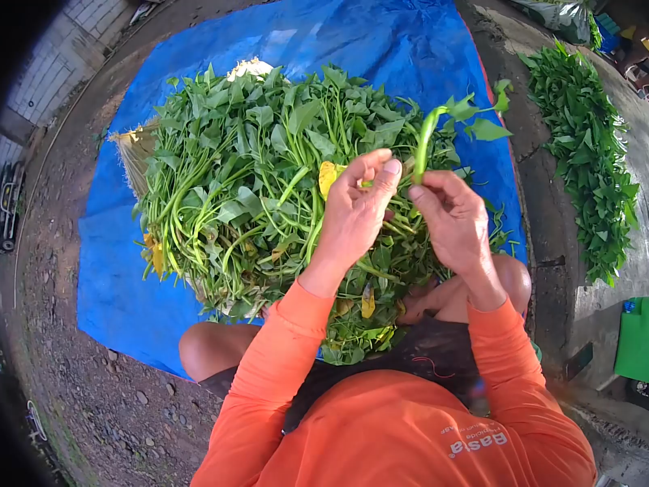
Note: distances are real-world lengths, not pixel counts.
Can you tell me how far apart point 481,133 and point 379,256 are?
14.28 inches

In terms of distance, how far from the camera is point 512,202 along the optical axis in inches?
29.30

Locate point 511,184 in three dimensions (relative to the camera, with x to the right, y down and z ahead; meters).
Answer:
(0.709, -0.239, 0.749)

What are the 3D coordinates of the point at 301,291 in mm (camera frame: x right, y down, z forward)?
(-28, 56, 290)

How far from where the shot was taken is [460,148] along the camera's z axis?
806mm

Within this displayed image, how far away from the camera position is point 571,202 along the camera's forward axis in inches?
18.55

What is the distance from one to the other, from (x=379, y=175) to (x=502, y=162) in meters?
0.852

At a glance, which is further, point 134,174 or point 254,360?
point 134,174

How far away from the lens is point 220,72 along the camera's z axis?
3.113 ft

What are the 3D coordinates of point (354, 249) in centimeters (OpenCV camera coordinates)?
(3.3, 0.7, 27.5)

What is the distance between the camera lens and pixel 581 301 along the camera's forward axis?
1.407ft

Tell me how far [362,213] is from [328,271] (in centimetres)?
7.3

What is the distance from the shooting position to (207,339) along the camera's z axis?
1.285ft

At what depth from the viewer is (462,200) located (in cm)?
24.8

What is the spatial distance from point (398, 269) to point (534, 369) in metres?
0.450

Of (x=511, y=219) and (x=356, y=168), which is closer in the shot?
(x=356, y=168)

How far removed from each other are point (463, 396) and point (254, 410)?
0.414m

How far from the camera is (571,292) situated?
1.471 ft

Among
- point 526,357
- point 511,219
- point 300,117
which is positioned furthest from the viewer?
point 511,219

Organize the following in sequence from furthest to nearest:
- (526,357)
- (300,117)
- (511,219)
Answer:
(511,219), (300,117), (526,357)

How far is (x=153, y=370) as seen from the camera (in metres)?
0.826

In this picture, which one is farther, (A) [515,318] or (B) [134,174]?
(B) [134,174]

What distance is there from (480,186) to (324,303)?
2.618 feet
